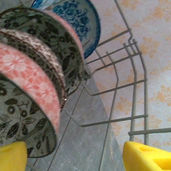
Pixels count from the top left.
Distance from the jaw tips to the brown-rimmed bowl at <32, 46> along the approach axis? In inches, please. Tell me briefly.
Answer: Roughly 2.2 inches.
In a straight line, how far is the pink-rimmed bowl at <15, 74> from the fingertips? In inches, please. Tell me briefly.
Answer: Around 2.2 inches to the pink-rimmed bowl at <15, 74>.
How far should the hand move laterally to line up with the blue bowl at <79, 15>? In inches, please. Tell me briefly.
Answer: That's 0.3 inches right.
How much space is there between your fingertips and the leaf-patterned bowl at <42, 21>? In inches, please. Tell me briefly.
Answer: Around 4.7 inches, I'd say.
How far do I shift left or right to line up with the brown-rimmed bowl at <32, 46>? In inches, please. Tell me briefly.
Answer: Looks like 1.3 inches left.
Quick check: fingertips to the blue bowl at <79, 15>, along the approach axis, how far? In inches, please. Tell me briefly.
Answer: The blue bowl at <79, 15> is 8.8 inches ahead.
